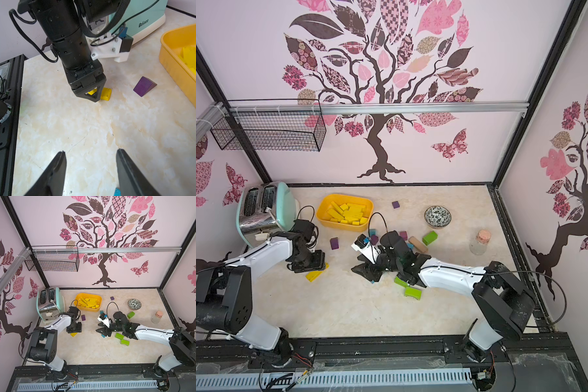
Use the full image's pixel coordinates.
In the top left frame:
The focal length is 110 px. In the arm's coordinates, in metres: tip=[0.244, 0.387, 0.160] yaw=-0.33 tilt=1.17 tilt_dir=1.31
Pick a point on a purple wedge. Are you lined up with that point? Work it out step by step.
Purple wedge: pixel (144, 86)
Where the gripper would land if lowered vertically: (104, 176)
Gap right in the image ≈ 0.115 m
Gap up in the image ≈ 0.170 m
Image right, in the arm's axes = (cos(yaw), sin(yaw)) = (cos(-0.33), sin(-0.33)) = (0.946, -0.324)
Image up, in the arm's axes = (-sin(yaw), cos(yaw)) = (0.324, 0.946)
Move = gap right · image right + gap up · image up = 0.115 · (0.946, -0.324) + 0.170 · (0.324, 0.946) = (0.164, 0.124) m
Goal = tip + move = (0.244, 0.387) + (0.164, 0.124) = (0.408, 0.511) m
Distance to move = √(0.164² + 0.124²) = 0.206 m
Lined up (within 0.02 m)? 0.206 ≥ 0.02, so no
